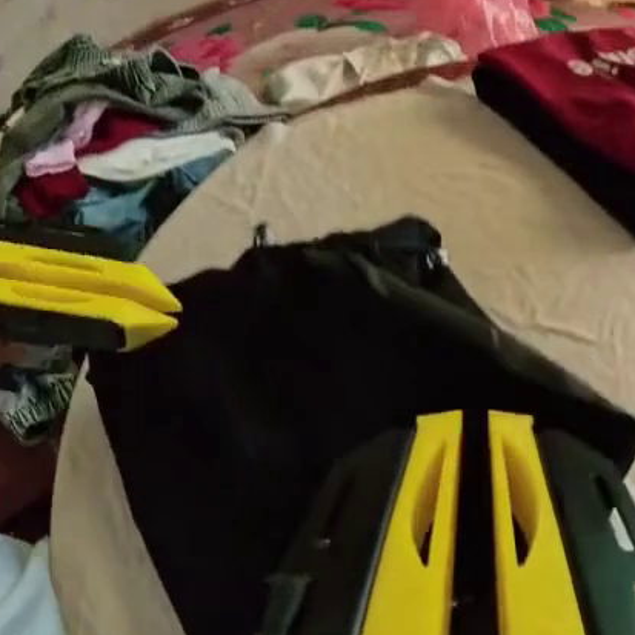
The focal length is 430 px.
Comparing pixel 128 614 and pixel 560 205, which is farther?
pixel 560 205

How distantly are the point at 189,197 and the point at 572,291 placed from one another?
0.427 m

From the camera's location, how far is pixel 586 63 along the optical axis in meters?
0.415

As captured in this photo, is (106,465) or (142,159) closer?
(106,465)

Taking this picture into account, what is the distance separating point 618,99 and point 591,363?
305 mm

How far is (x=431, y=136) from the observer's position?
19.01 inches

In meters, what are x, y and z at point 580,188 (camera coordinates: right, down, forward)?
(0.260, -0.150, 0.390)

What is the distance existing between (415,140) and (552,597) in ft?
1.653

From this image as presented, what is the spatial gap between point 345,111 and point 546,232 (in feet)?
1.048

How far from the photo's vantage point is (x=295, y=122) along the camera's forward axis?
0.557 m

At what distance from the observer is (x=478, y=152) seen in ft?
1.476

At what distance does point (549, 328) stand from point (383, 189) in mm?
224

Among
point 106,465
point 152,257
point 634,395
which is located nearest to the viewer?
point 634,395

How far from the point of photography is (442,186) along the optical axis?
42.6cm

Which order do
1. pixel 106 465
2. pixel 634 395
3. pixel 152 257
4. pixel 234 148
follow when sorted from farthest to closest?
pixel 234 148, pixel 152 257, pixel 106 465, pixel 634 395

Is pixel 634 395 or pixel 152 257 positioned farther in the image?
pixel 152 257

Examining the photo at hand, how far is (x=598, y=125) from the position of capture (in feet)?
1.177

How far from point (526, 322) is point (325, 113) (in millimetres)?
397

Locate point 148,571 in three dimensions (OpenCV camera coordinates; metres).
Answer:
(-0.137, 0.171, 0.278)

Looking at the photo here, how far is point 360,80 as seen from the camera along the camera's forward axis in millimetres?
713

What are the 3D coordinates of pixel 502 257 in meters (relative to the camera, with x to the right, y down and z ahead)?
(0.157, -0.058, 0.356)

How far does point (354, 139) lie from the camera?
0.507 meters

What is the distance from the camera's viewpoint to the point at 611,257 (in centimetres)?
33.1
